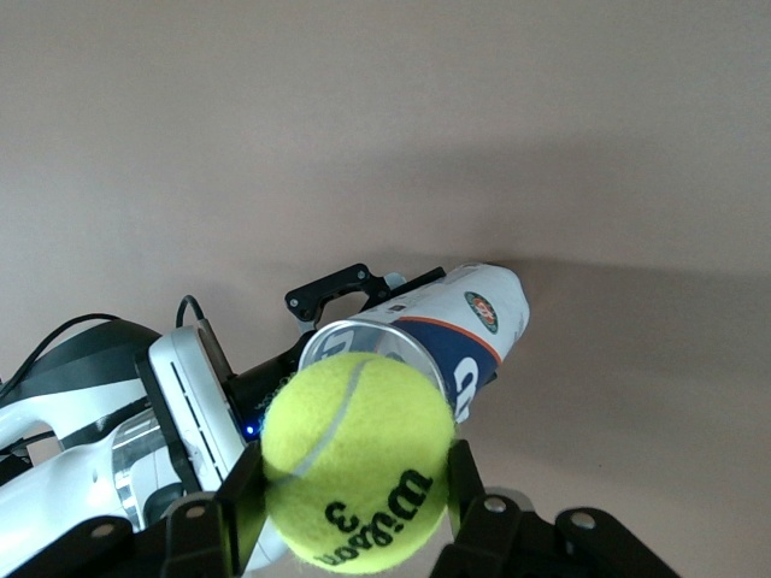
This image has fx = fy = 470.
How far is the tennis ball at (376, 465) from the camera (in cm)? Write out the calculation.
True span ≈ 5.4 cm
Edges: (262, 452), (446, 473)
Span in the image = √((446 - 262)² + (473 - 452)²) = 185 px
Depth = focal length × true span / span in the image = 470 × 5.4 / 185 = 13.7 cm
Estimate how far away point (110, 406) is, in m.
0.350
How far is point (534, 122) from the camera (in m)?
0.335
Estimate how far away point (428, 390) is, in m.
0.141
